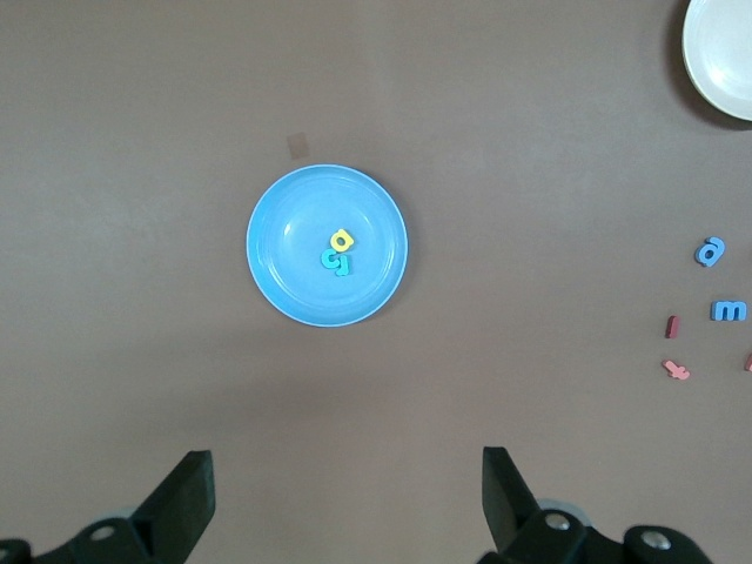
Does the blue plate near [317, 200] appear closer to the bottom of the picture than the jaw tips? no
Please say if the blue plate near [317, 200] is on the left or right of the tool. left
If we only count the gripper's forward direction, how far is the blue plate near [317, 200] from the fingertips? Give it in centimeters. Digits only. 41.2
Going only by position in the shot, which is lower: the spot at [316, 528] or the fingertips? the spot at [316, 528]
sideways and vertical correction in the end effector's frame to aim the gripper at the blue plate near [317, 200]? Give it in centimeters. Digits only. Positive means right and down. -6.7, -13.4
